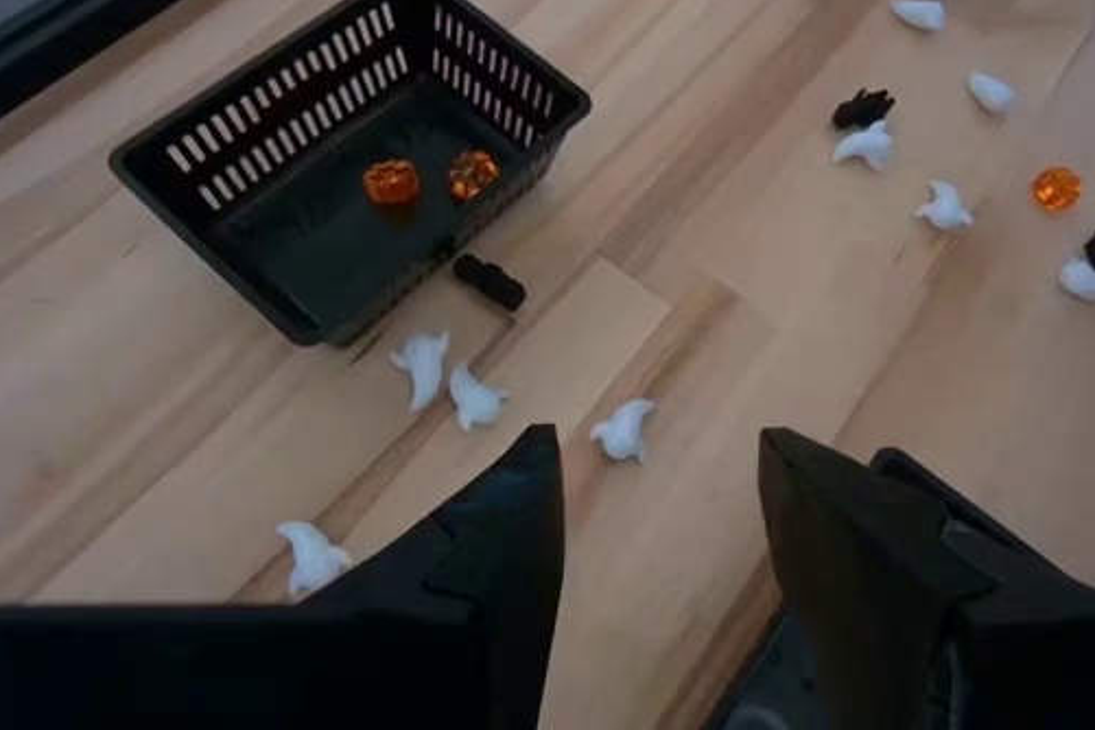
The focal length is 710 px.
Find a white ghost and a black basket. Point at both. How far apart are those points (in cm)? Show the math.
White ghost: pixel (619, 431), depth ≈ 29.4 cm
Black basket: pixel (401, 81), depth ≈ 34.8 cm
Gap across the image ≈ 19.7 cm
Depth gap = 34.8 - 29.4 = 5.4 cm
Distance = √(gap across the image² + depth gap²) = √(19.7² + 5.4²) = 20.4 cm
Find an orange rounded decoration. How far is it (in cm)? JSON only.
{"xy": [1056, 186], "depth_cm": 37.7}
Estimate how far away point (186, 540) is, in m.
0.267
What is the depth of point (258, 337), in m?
0.300
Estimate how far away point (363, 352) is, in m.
0.303
